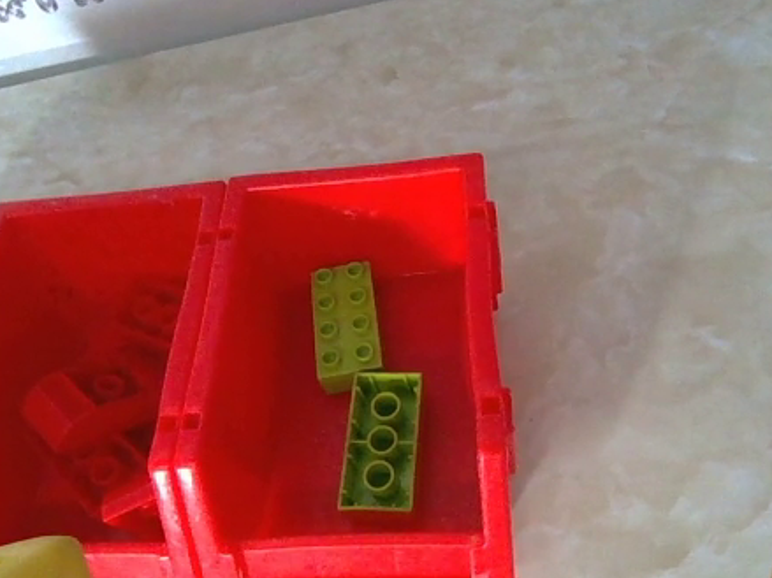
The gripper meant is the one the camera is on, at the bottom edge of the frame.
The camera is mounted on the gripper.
Report the distance the lime green lego at pixel 378,471 lies ahead of the fingertips along the gripper's heading. Tell me briefly. Still 0.170 m.
Q: lateral offset of the lime green lego at pixel 378,471 from the end effector's fingertips. Reply in plain English. Roughly 0.021 m left for the lime green lego at pixel 378,471.
